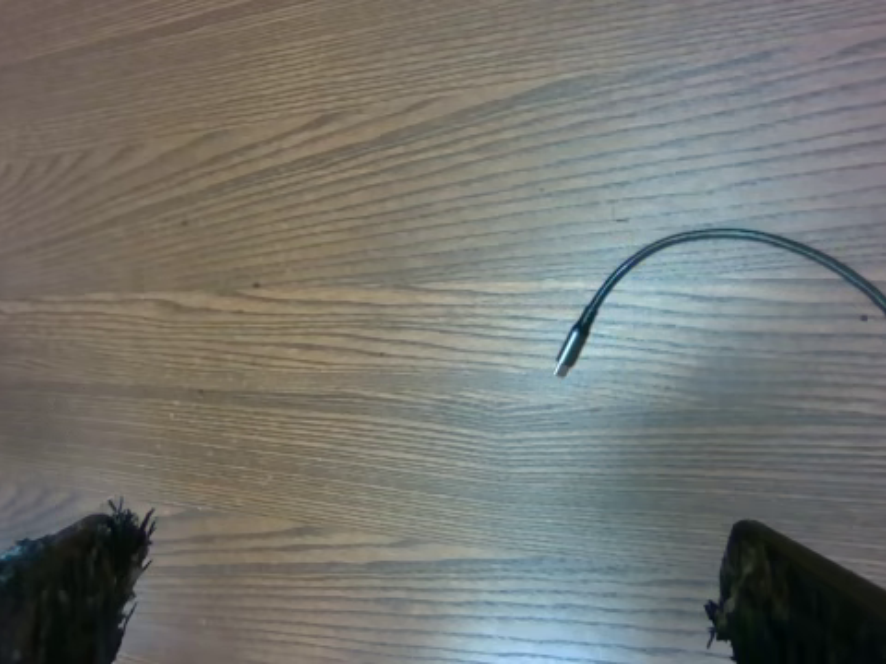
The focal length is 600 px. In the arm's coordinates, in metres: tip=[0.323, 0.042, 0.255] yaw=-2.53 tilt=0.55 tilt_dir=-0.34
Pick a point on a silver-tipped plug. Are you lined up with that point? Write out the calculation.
Silver-tipped plug: pixel (576, 338)
Going straight down, the gripper lands at: (591, 397)
Gap right in the image ~ -0.008 m
Gap up in the image ~ 0.034 m
Image right, in the arm's axes = (cos(yaw), sin(yaw)) = (cos(-2.53), sin(-2.53)) = (-0.819, -0.574)
Image up, in the arm's axes = (-sin(yaw), cos(yaw)) = (0.574, -0.819)
Move = gap right * image right + gap up * image up = -0.008 * (-0.819, -0.574) + 0.034 * (0.574, -0.819) = (0.026, -0.023) m
Target = tip + move = (0.323, 0.042) + (0.026, -0.023) = (0.349, 0.019) m
Length of the move = sqrt(0.026**2 + (-0.023)**2) = 0.035 m
Lined up (within 0.02 m)? 0.035 >= 0.02, so no
